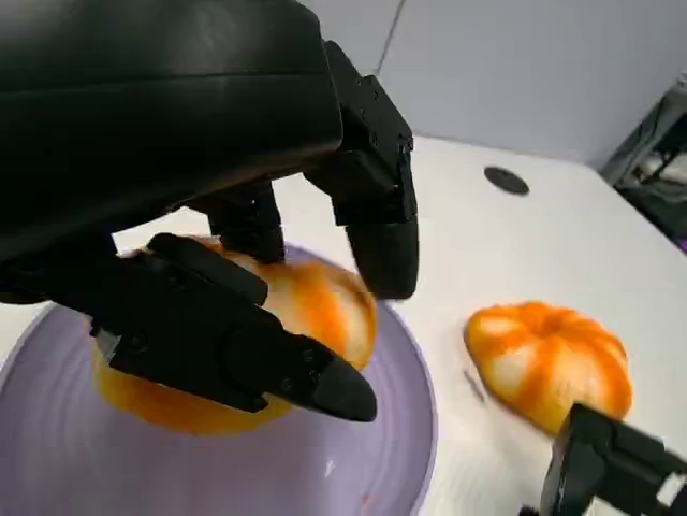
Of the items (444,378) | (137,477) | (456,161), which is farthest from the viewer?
(456,161)

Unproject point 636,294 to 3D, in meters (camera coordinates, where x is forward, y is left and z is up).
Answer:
(0.363, -0.248, -0.030)

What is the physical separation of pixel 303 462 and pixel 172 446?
0.059 meters

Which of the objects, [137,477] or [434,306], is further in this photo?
[434,306]

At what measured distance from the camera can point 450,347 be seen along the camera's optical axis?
0.890ft

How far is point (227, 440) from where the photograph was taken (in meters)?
0.194

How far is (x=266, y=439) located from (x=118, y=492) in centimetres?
6.3

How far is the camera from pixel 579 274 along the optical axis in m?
0.360

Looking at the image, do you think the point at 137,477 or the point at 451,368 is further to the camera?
the point at 451,368

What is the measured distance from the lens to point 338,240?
318mm

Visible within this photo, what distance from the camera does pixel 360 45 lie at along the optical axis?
0.360 m

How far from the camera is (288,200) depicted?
0.335 meters

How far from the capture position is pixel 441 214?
369mm

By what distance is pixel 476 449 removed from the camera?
227mm

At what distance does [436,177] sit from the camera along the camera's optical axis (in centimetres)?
40.8

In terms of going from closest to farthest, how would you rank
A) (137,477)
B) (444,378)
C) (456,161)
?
(137,477) < (444,378) < (456,161)

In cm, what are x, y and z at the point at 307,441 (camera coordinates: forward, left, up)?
(20.3, 2.0, -8.8)

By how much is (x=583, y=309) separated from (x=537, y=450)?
14.1 centimetres

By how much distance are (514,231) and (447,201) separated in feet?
0.215

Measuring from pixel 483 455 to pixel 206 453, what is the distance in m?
0.142

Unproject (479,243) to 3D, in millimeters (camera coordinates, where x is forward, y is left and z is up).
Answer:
(353, -108, 14)

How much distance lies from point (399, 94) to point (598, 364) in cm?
29.2

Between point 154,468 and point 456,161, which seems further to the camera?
point 456,161
